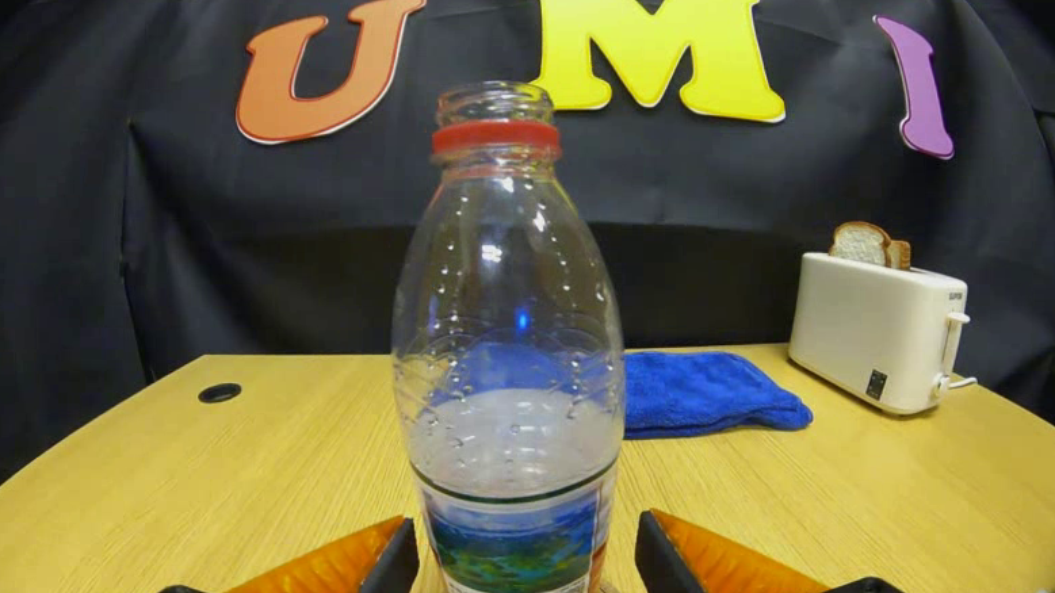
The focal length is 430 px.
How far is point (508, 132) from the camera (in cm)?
8.7
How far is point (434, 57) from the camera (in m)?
0.41
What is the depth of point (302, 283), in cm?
49.9
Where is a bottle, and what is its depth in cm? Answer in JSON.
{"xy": [508, 343], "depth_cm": 8.9}
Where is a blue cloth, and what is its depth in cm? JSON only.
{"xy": [694, 390], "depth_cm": 35.9}
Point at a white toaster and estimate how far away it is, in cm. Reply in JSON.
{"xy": [880, 320], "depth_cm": 30.8}
